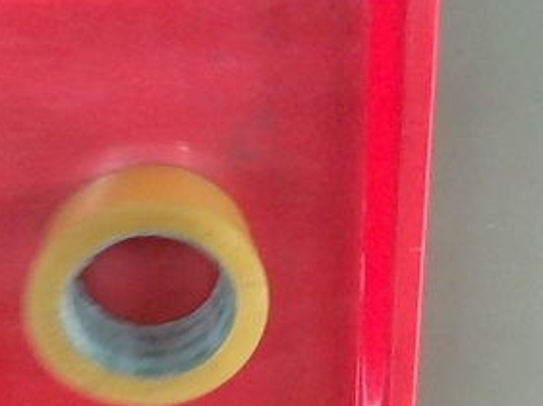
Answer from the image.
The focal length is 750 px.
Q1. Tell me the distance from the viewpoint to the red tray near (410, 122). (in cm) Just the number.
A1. 35.8

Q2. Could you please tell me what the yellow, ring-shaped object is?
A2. A roll of tape.

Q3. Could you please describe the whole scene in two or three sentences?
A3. A roll of yellowish tape rests on a bright red surface that looks like a tray with a raised edge. Beyond that edge, on the right, there is a plain grey surface. The picture is slightly blurry.

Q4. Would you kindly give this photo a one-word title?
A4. Tape

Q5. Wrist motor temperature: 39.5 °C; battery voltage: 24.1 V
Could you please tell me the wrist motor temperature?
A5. 39.5 °C

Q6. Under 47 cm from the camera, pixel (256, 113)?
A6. yep

